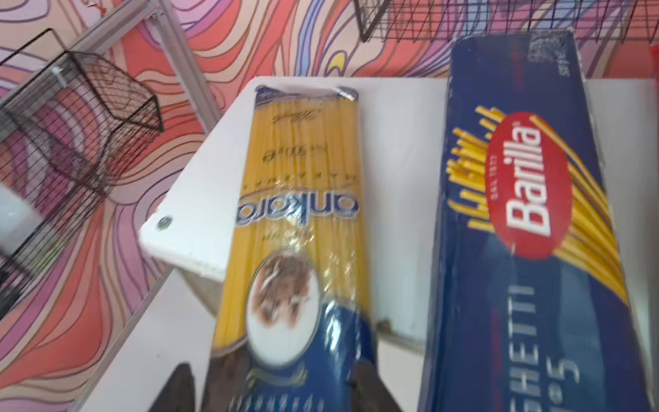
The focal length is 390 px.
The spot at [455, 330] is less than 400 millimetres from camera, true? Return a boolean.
true

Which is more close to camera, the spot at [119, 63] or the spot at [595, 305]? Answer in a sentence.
Of the spot at [119, 63] and the spot at [595, 305], the lower depth value goes to the spot at [595, 305].

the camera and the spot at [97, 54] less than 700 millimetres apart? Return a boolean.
true

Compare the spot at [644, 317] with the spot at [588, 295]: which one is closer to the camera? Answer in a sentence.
Of the spot at [644, 317] and the spot at [588, 295], the camera is closer to the spot at [588, 295].

